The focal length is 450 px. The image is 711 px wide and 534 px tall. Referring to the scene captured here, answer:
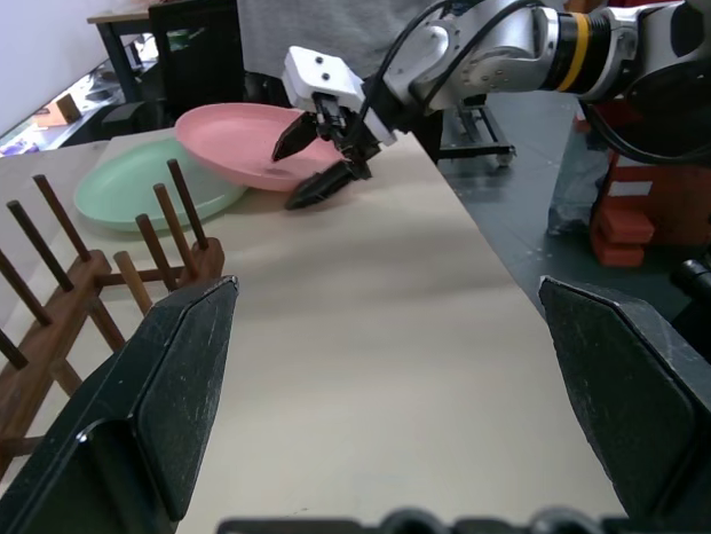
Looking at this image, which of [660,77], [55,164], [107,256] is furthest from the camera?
[55,164]

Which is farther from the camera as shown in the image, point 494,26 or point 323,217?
point 323,217

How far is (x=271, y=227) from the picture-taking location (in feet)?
1.385

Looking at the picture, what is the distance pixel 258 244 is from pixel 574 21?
303 mm

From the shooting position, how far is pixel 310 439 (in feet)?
0.820

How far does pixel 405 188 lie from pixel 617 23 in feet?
0.705

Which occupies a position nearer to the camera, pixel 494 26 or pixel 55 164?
pixel 494 26

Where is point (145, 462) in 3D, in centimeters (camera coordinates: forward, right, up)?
(6.2, -2.9, -2.7)

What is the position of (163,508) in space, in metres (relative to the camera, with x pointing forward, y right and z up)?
(0.068, -0.029, -0.037)

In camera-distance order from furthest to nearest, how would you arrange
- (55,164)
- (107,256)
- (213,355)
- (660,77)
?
(55,164) → (107,256) → (660,77) → (213,355)

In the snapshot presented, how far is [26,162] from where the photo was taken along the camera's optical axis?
595mm

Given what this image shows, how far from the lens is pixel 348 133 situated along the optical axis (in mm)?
389

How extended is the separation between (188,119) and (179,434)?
0.501 metres

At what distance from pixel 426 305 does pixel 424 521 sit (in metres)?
0.278

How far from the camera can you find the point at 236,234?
16.47 inches

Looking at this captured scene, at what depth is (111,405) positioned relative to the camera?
0.060 metres

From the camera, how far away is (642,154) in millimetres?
355

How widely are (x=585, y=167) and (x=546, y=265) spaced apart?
0.311 m

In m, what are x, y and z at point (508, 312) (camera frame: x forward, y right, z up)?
(0.316, 0.107, -0.032)

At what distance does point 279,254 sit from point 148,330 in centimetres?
31.7

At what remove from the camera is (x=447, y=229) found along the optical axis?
1.305 ft

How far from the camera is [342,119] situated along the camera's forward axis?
39.0cm

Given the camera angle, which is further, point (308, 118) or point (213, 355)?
point (308, 118)
